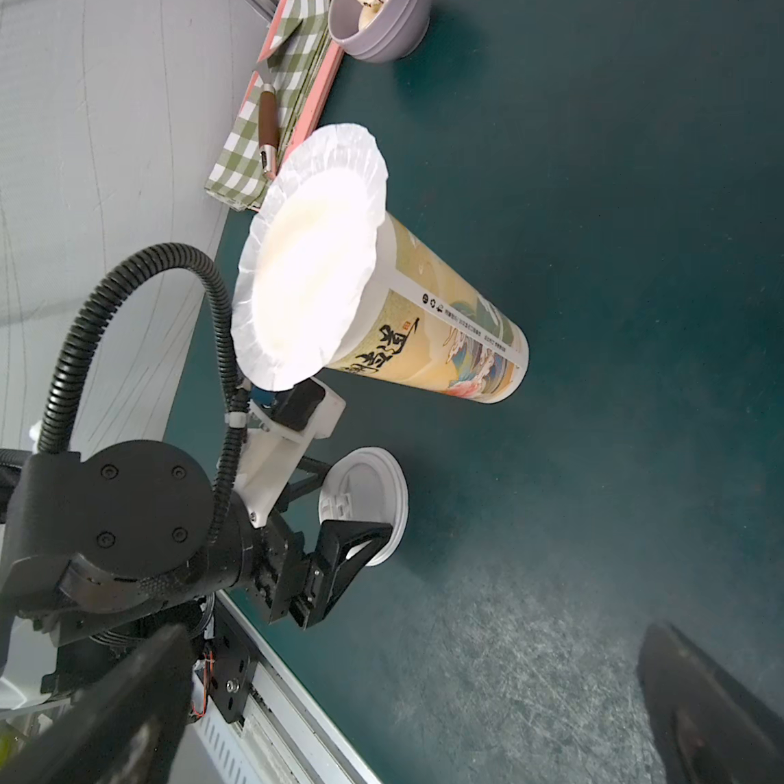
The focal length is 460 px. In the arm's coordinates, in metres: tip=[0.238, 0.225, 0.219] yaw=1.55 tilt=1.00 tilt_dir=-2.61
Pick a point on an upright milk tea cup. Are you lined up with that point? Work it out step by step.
Upright milk tea cup: pixel (446, 338)
Spot straight below the gripper: (650, 602)
Offset right in the image ≈ -0.056 m
Offset up in the image ≈ 0.123 m
Image right, in the arm's axes = (cos(yaw), sin(yaw)) = (cos(1.55), sin(1.55)) = (0.021, 1.000)
Image up, in the arm's axes = (-sin(yaw), cos(yaw)) = (-1.000, 0.021)
Move = offset right × image right + offset up × image up = -0.056 × (0.021, 1.000) + 0.123 × (-1.000, 0.021) = (-0.124, -0.053) m
Target = tip + move = (0.238, 0.225) + (-0.124, -0.053) = (0.114, 0.172) m
Length of the move = √((-0.124)² + (-0.053)²) = 0.135 m
Lined up (within 0.02 m)? 0.135 ≥ 0.02, so no
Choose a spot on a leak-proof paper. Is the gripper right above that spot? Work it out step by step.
Leak-proof paper: pixel (311, 255)
Spot straight below the gripper: (650, 602)
Offset right in the image ≈ -0.084 m
Offset up in the image ≈ 0.146 m
Image right, in the arm's axes = (cos(yaw), sin(yaw)) = (cos(1.55), sin(1.55)) = (0.021, 1.000)
Image up, in the arm's axes = (-sin(yaw), cos(yaw)) = (-1.000, 0.021)
Move = offset right × image right + offset up × image up = -0.084 × (0.021, 1.000) + 0.146 × (-1.000, 0.021) = (-0.148, -0.081) m
Target = tip + move = (0.238, 0.225) + (-0.148, -0.081) = (0.090, 0.144) m
Length of the move = √((-0.148)² + (-0.081)²) = 0.169 m
Lined up (within 0.02 m)? 0.169 ≥ 0.02, so no
